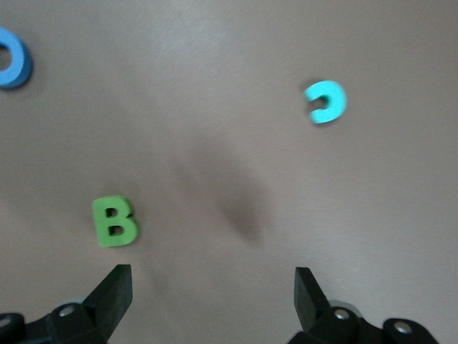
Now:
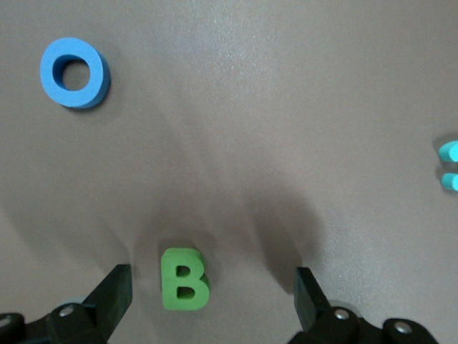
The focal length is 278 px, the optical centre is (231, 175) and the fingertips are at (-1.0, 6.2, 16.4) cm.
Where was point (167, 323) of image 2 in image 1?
[105, 259]
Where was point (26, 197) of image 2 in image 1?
out of view
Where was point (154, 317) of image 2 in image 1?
[93, 255]
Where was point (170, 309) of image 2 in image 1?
[105, 246]
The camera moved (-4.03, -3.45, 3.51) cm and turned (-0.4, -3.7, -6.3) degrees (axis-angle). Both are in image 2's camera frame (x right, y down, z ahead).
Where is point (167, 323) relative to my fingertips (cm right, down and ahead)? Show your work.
Same point in image 1: (105, 259)
Lens distortion: small
Without the rotation = (105, 259) rotated by (0.4, 3.7, 6.3) degrees = (118, 242)
Disparity in y = 242 - 323 = -81 px
Pixels from centre = 242 - 175 = 67 px
Depth = (focal length * move down - pixels from centre * move ahead) / disparity = (278 * (-3.45) - 67 * 3.51) / (-81) = (-959.1 - 235.17) / (-81) = -1194.27 / (-81) = 14.7 cm
Right of the camera = (x - centre x) * depth / focal length = (167 - 231) * 14.7 / 278 = -3.4 cm
Down from the camera = (y - centre y) * depth / focal length = (323 - 175) * 14.7 / 278 = 7.8 cm
From the fingertips = (right, down, depth) - fingertips = (-3.4, 7.8, 14.7) - (-1.0, 6.2, 16.4) = (-2.4, 1.6, -1.7) cm
Between the fingers? maybe
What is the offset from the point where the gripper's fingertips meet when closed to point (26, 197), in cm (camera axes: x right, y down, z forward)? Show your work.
Same point in image 1: out of view, so can't triangulate
Estimated depth: about 14.8 cm
Right of the camera = (x - centre x) * depth / focal length = (26 - 231) * 14.8 / 278 = -10.9 cm
Down from the camera = (y - centre y) * depth / focal length = (197 - 175) * 14.8 / 278 = 1.2 cm
From the fingertips = (right, down, depth) - fingertips = (-10.9, 1.2, 14.8) - (-1.0, 6.2, 16.4) = (-9.9, -5.0, -1.6) cm
Between the fingers? no
